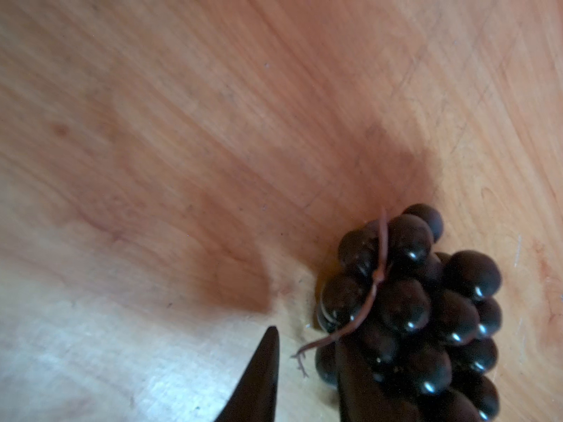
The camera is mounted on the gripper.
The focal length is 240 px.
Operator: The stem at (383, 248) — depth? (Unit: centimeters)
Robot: 9.0 centimeters.
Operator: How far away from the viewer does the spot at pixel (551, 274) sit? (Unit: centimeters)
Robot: 18.5 centimeters.
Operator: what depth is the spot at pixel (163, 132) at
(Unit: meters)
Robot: 0.084 meters.
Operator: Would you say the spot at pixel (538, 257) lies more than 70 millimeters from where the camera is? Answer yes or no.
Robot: Yes.
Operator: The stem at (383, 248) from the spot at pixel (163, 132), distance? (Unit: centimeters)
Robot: 8.9 centimeters.
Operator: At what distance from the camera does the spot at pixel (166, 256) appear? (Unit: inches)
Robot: 3.6 inches.
